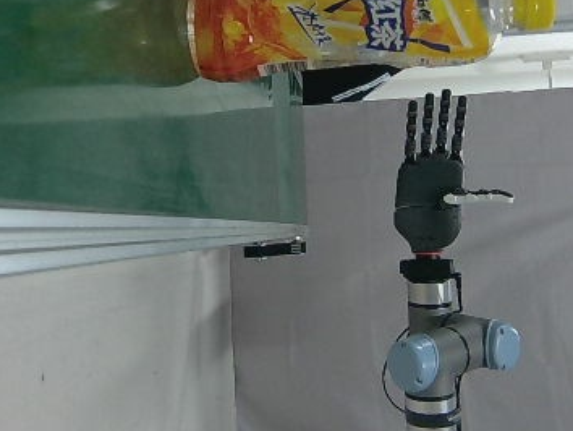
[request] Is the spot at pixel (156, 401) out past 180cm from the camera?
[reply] No.
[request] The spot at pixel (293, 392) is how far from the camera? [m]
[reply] The depth is 1.646m.
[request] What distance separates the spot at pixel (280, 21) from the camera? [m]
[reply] Its depth is about 0.454m.
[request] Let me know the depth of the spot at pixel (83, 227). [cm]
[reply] 26.7cm.
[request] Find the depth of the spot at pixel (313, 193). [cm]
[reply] About 164.7cm from the camera.
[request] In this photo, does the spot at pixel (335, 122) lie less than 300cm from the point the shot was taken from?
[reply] Yes.
